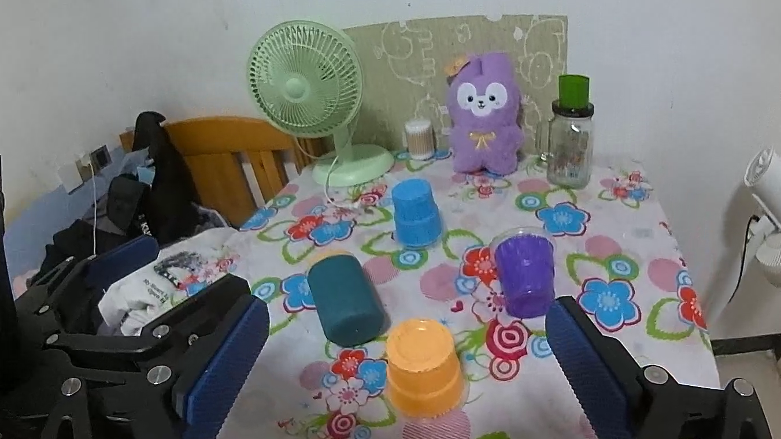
In distance from the camera, the green fan compared with the purple cup @ 523,254 is farther.
The purple cup @ 523,254, as compared with the green fan, is found further to the right in the image.
Vertical direction of the blue cup @ 417,218 from the green fan in the frame: down
In image terms, the vertical direction the purple cup @ 523,254 must move to reach the green fan is up.
